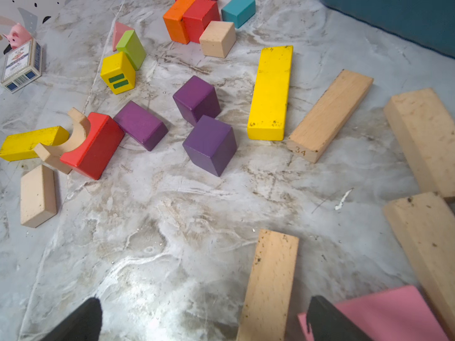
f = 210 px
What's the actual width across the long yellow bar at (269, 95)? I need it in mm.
Roughly 29 millimeters
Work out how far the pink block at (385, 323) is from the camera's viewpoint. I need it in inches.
Roughly 4.1 inches
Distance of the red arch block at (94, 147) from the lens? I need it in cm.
Roughly 20.7 centimeters
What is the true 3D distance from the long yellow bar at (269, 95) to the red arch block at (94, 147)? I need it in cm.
Roughly 16.9 centimeters
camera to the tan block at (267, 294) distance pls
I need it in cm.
Roughly 12.4 centimeters
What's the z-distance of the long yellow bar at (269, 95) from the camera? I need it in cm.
Roughly 18.1 centimeters
